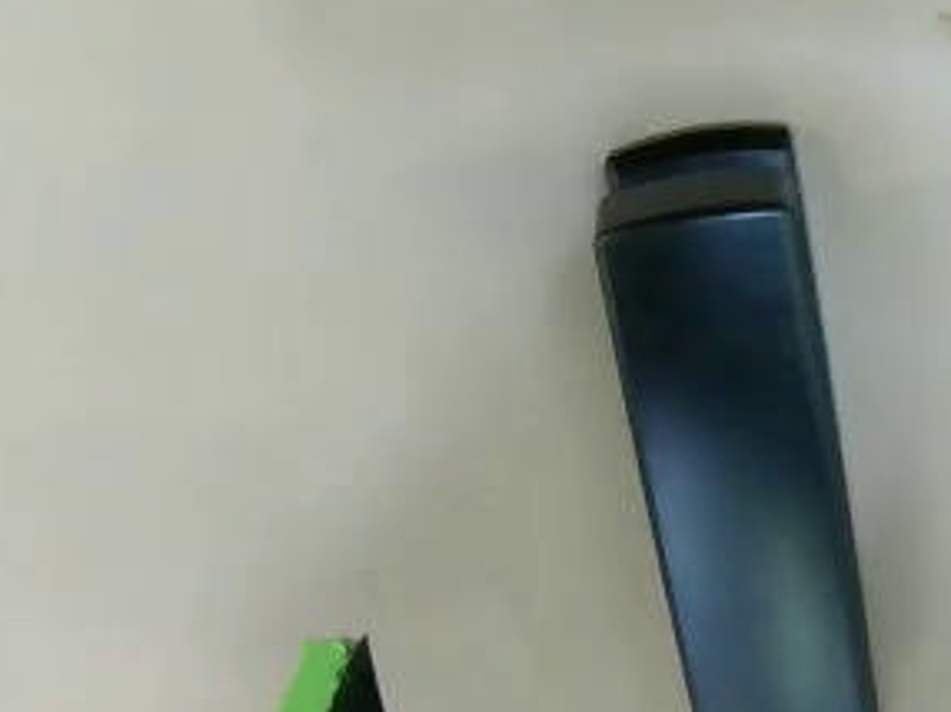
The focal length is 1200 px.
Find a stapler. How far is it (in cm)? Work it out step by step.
Pixel: (736, 474)
Edges: (648, 497), (841, 466)
Size in pixels = sqrt((841 - 648)^2 + (497 - 466)^2) = 195 px
Actual size: about 2.7 cm
Depth = focal length * actual size / size in pixels = 1200 * 2.7 / 195 = 16.6 cm
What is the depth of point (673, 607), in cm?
17.1
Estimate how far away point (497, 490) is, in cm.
21.7
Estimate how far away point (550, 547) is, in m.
0.218
